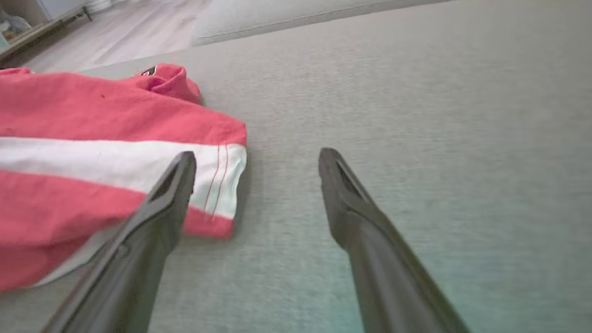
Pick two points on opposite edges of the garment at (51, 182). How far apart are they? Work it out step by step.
True size ≈ 13.5 cm
Opposite edges: (49, 74), (53, 278)
Size in pixels = √((53 - 49)² + (278 - 74)²) = 204 px
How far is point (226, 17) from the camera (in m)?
0.606
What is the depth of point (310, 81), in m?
0.254
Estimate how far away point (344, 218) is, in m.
0.083
